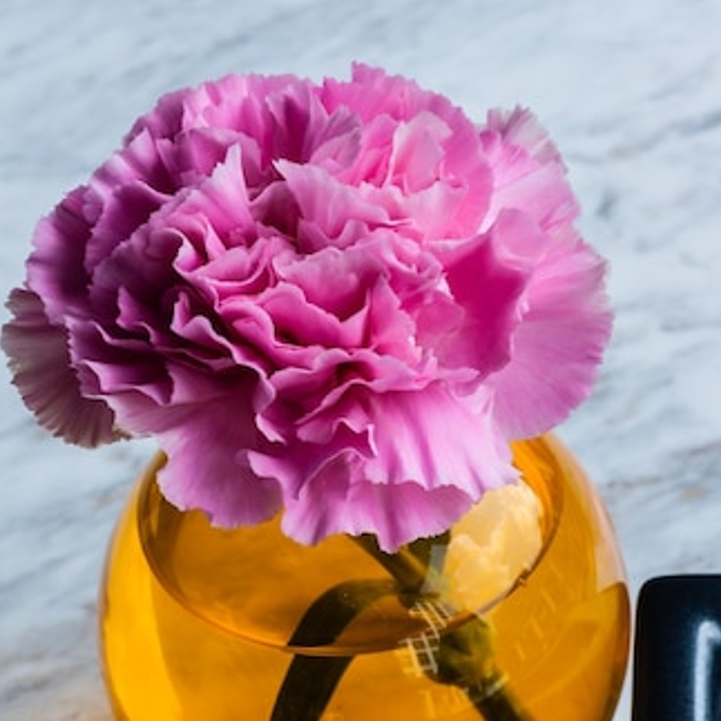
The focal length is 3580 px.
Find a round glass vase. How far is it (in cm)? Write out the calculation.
Pixel: (369, 677)
Endpoints: (114, 699), (623, 655)
Size in the image = sqrt((623 - 114)^2 + (699 - 655)^2) = 511 px
Physical size: about 7.5 cm
Depth = focal length * physical size / size in the image = 3580 * 7.5 / 511 = 52.5 cm
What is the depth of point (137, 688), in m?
0.534
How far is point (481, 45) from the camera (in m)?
0.740
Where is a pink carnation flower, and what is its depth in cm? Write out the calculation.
Pixel: (315, 302)
Endpoints: (12, 306), (606, 302)
Size in the image = sqrt((606 - 12)^2 + (306 - 302)^2) = 594 px
Physical size: about 7.8 cm
Depth = focal length * physical size / size in the image = 3580 * 7.8 / 594 = 47.0 cm
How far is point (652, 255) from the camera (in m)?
0.678
